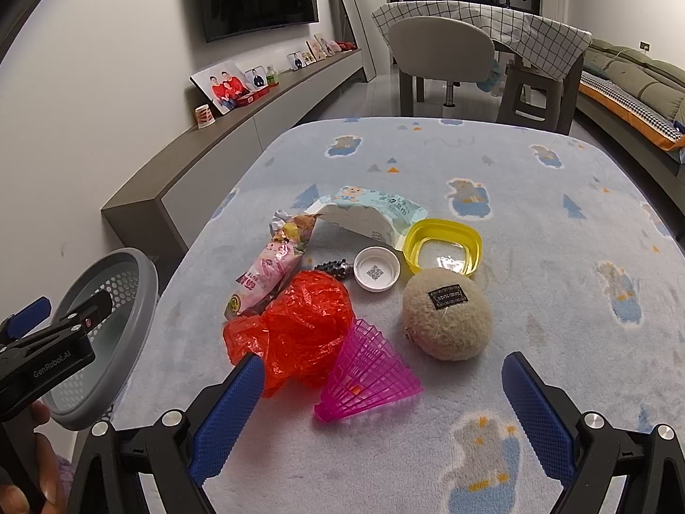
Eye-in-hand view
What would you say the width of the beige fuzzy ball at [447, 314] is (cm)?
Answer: 6.3 centimeters
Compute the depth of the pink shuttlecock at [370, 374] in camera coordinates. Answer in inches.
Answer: 6.9 inches
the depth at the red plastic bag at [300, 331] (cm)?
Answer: 18.0 centimeters
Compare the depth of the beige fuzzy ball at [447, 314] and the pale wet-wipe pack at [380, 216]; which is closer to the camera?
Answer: the beige fuzzy ball
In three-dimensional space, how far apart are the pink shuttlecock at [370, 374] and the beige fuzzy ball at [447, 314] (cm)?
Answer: 6.4 centimeters
